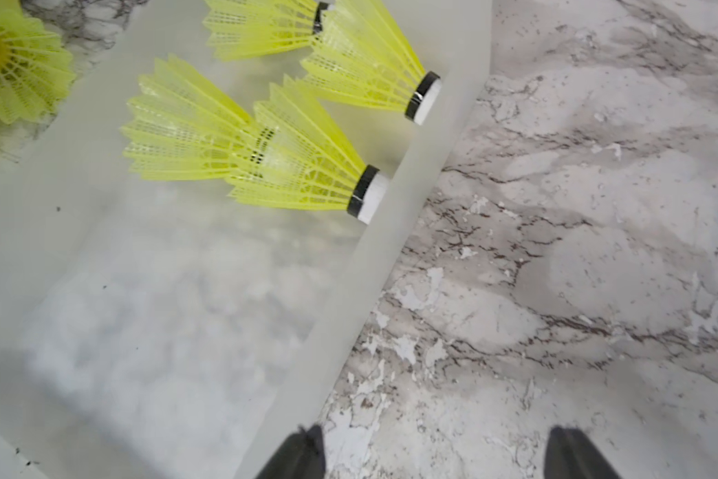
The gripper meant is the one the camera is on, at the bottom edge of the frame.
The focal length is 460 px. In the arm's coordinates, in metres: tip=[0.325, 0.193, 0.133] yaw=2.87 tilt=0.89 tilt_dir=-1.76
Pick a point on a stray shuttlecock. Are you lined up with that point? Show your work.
Stray shuttlecock: at (187, 127)
Spot straight below the gripper: (451, 440)
Offset right in the picture: about -0.121 m
Offset up in the picture: about 0.124 m
Picture right, in the arm's axes = (cos(yaw), sin(yaw)) = (cos(2.87), sin(2.87)) = (-0.963, 0.268)
Picture up, in the arm's axes = (-sin(yaw), cos(yaw)) = (-0.268, -0.963)
Move = offset right * picture right + offset up * picture up = -0.121 * (-0.963, 0.268) + 0.124 * (-0.268, -0.963) = (0.083, -0.152) m
Goal = tip + move = (0.325, 0.193) + (0.083, -0.152) = (0.408, 0.041) m
Distance to move = sqrt(0.083^2 + (-0.152)^2) = 0.173 m
Lined up (within 0.02 m)? 0.173 >= 0.02, so no
